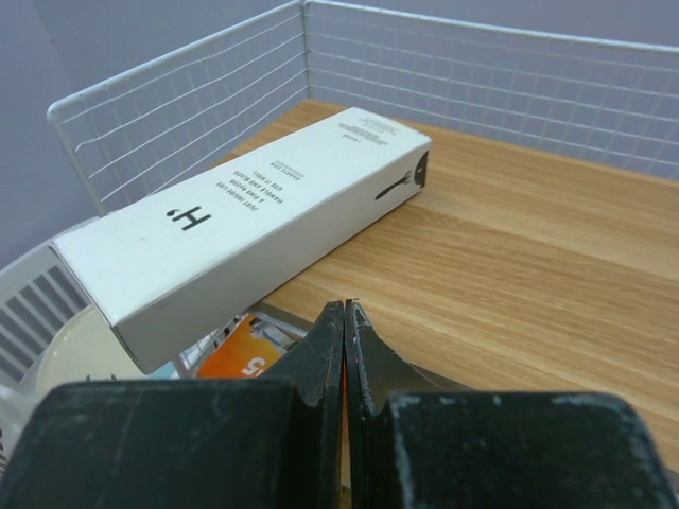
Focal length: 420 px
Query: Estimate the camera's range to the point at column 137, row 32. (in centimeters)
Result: About 47.1cm from the camera.
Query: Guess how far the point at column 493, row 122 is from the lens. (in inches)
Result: 10.9in from the camera.
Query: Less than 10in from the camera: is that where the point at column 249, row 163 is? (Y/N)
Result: Y
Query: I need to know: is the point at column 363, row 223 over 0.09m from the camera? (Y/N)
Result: Y
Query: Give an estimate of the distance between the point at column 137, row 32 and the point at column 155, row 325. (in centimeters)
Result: It's about 47.0cm.
